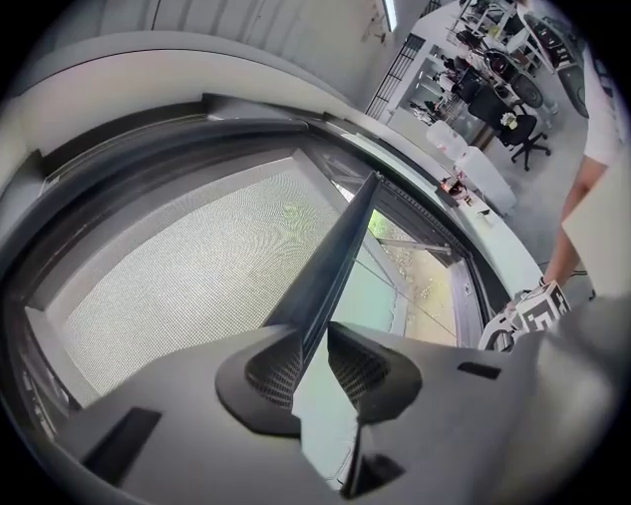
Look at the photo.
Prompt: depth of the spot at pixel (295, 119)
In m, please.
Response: 0.437

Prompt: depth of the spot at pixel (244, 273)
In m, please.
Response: 0.278

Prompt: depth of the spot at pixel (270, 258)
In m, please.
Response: 0.326

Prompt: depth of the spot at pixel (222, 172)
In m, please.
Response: 0.286

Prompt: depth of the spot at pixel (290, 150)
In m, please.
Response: 0.457

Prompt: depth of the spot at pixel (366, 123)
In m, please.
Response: 2.160

